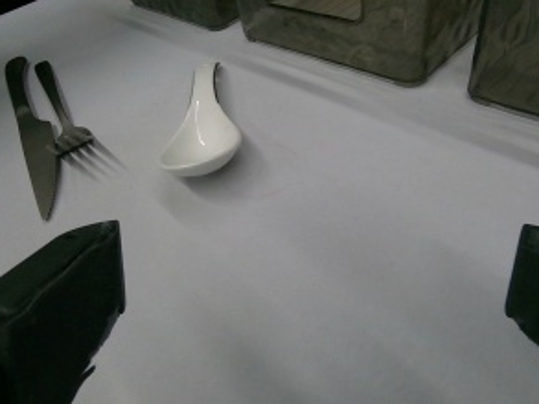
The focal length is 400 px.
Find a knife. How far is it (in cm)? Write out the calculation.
Pixel: (37, 134)
Edge pixels: (20, 141), (53, 133)
Span in pixels = √((53 − 20)² + (141 − 133)²) = 34 px
Real span ≈ 2.3 cm
Depth = focal length × real span / span in pixels = 400 × 2.3 / 34 = 27.1 cm
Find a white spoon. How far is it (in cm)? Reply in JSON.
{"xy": [201, 145], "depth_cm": 21.1}
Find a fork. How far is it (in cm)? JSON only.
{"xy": [74, 136], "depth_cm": 25.0}
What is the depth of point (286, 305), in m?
0.148
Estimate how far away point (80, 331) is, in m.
0.069
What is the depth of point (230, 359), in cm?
13.8
